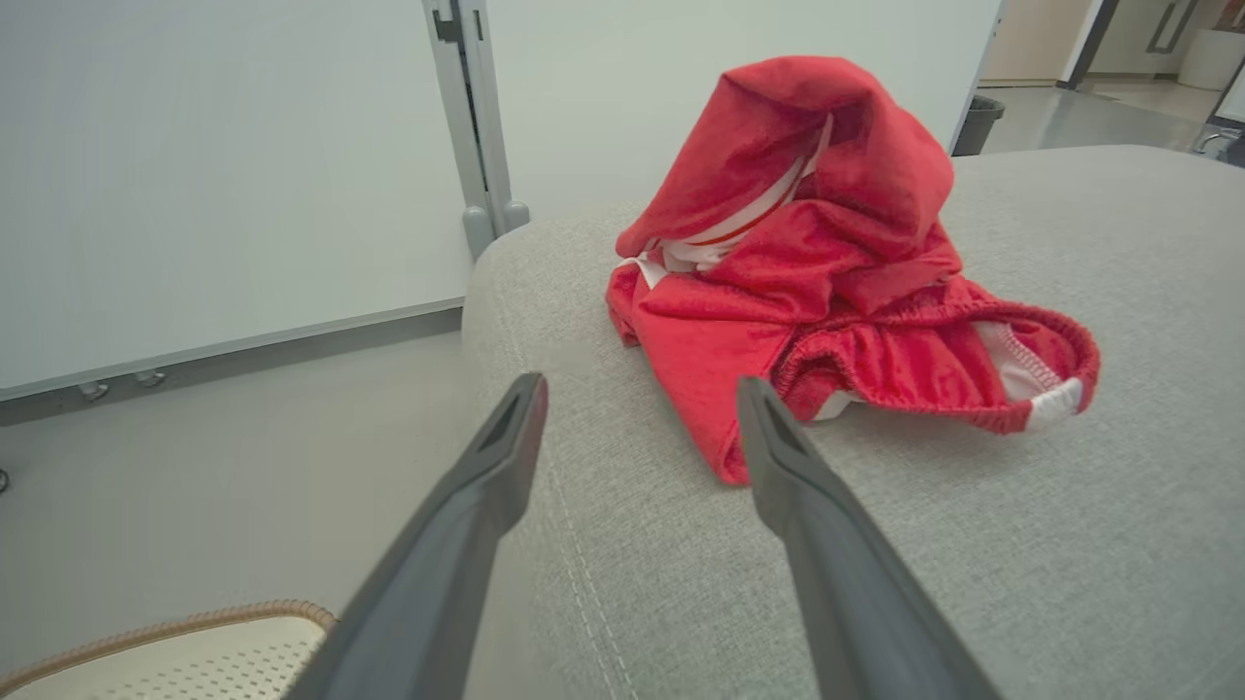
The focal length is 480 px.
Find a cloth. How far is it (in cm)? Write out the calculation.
Location: (789, 283)
Edge pixels: (681, 418), (937, 215)
Span in pixels = √((937 - 681)² + (418 - 215)²) = 327 px
Real span ≈ 13.4 cm
Depth = focal length · real span / span in pixels = 480 · 13.4 / 327 = 19.7 cm
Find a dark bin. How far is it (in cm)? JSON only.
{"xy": [987, 108], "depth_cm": 107.9}
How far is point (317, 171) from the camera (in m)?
0.660
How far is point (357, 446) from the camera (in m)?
0.680
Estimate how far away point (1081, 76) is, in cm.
306.9
